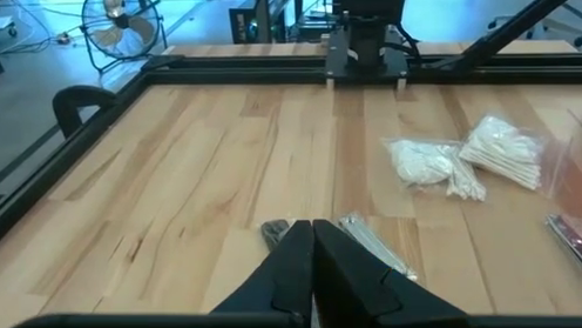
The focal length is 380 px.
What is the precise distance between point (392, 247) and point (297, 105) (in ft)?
0.94

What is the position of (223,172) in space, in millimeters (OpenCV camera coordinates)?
(-78, 10, 437)

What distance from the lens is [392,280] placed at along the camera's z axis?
0.230 ft

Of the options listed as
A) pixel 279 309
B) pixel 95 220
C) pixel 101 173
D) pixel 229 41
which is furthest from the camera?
pixel 229 41

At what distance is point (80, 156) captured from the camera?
480 mm

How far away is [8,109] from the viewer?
259.6 cm

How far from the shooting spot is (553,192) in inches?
14.89

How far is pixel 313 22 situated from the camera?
286.3 cm

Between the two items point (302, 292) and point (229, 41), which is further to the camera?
point (229, 41)

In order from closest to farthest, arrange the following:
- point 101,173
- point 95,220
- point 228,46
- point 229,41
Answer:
point 95,220, point 101,173, point 228,46, point 229,41

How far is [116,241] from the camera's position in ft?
1.17

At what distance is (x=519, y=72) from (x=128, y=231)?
570mm

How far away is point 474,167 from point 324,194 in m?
0.17

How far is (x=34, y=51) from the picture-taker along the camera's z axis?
3604 millimetres

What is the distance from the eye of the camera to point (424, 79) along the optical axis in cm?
58.8

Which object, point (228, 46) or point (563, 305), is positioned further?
point (228, 46)

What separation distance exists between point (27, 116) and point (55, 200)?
102.17 inches

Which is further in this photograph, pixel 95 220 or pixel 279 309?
pixel 95 220

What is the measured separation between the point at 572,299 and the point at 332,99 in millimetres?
375

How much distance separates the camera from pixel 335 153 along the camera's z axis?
1.494 feet

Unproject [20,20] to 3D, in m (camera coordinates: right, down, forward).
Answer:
(-2.899, -1.534, 3.990)

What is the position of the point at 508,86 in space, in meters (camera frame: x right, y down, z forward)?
(0.320, -0.114, 0.566)

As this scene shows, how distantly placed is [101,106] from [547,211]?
567 mm
